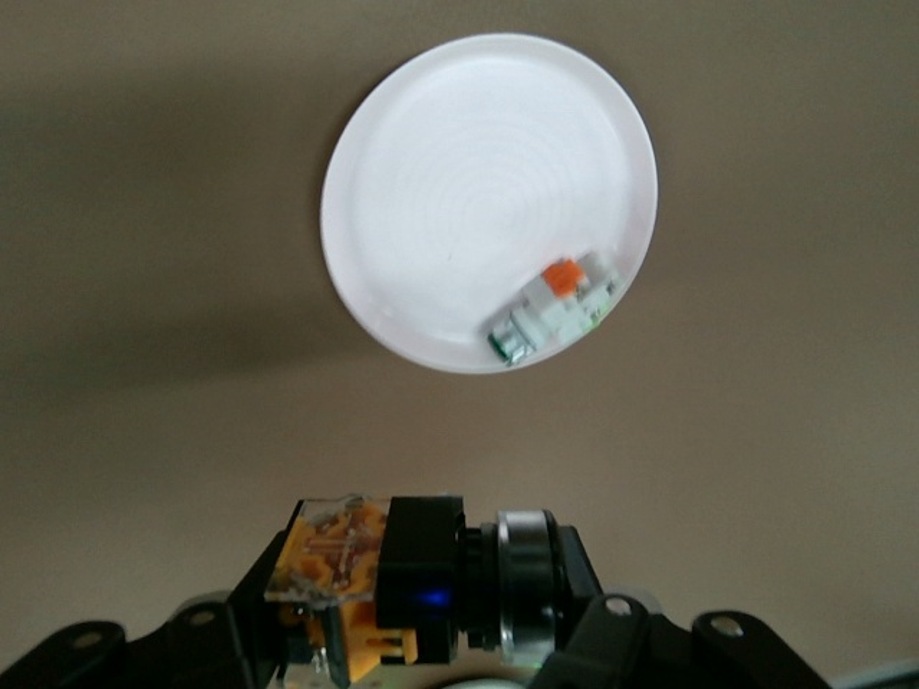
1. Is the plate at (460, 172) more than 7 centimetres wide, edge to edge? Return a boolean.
true
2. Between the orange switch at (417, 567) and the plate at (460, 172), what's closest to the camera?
the orange switch
